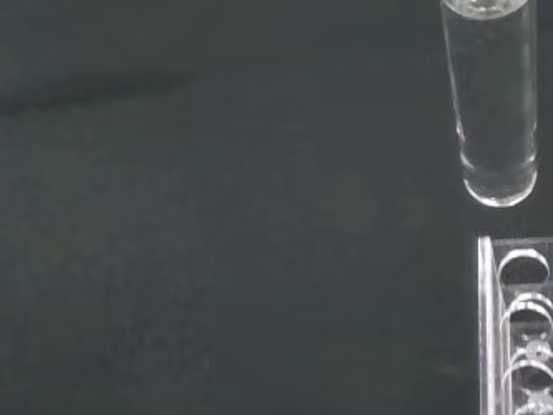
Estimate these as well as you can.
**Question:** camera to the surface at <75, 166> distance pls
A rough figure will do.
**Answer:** Roughly 59 centimetres.

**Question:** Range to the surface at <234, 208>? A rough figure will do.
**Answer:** Roughly 54 centimetres.

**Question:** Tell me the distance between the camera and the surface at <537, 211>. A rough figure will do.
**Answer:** Roughly 49 centimetres.

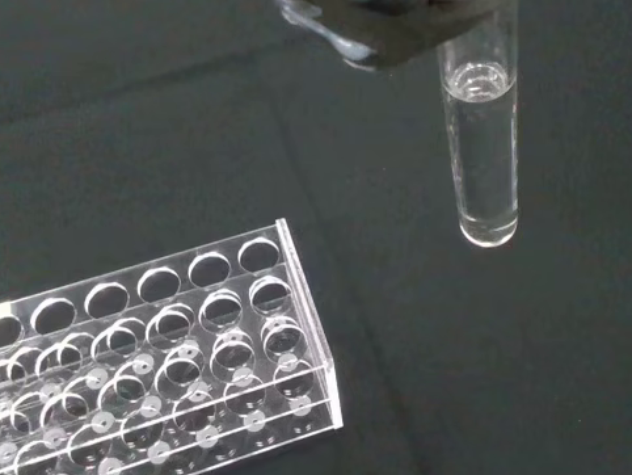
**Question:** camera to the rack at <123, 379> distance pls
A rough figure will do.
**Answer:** Roughly 42 centimetres.

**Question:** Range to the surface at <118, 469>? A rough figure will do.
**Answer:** Roughly 39 centimetres.

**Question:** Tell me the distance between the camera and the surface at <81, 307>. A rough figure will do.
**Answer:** Roughly 45 centimetres.

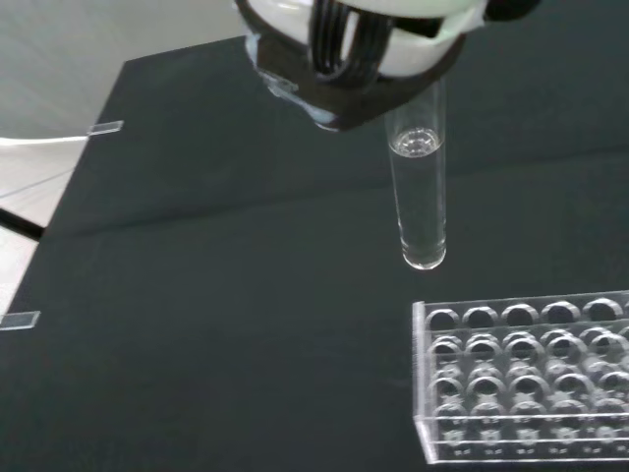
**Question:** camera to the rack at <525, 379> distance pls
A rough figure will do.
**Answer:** Roughly 42 centimetres.

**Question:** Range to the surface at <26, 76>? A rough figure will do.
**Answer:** Roughly 107 centimetres.

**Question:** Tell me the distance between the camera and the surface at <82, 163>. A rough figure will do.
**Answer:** Roughly 72 centimetres.

